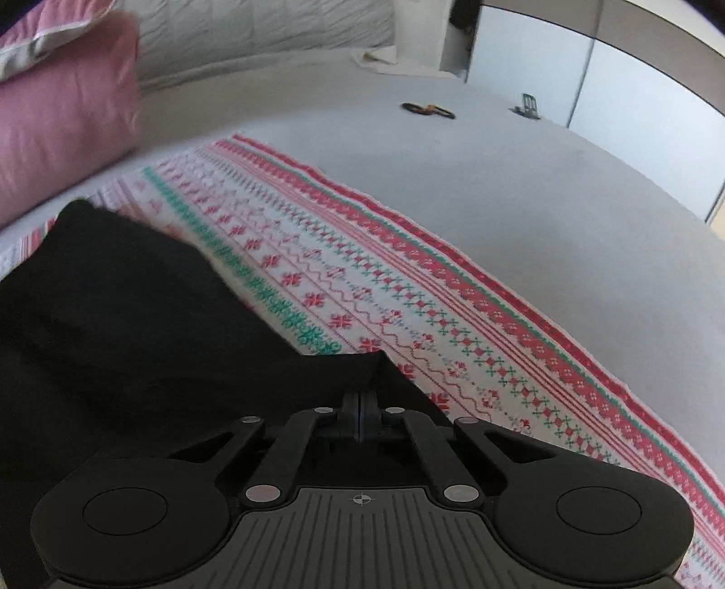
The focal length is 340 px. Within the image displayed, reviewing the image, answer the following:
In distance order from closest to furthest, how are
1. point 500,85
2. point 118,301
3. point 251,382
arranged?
point 251,382 < point 118,301 < point 500,85

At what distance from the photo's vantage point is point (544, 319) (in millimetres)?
231

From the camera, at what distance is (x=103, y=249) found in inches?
8.58

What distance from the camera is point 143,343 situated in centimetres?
15.6

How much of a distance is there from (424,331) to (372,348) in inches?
1.44

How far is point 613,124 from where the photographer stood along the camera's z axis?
104.1 centimetres

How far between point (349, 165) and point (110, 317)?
29.5cm

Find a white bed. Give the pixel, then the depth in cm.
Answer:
[521,190], 38.0 cm

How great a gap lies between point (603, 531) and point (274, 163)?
1.325 ft

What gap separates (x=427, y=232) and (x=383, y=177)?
0.107 metres

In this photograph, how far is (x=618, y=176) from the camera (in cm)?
55.1

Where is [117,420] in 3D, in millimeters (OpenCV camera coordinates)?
(-124, 53, 127)

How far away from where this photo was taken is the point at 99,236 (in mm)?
223

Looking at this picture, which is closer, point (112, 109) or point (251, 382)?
point (251, 382)

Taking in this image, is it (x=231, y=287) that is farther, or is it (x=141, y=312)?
(x=231, y=287)

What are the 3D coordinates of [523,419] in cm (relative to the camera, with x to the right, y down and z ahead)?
(9.1, 6.2, 17.5)

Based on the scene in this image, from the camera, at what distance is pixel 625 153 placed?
3.528 ft

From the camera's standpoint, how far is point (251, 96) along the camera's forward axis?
56.3 cm
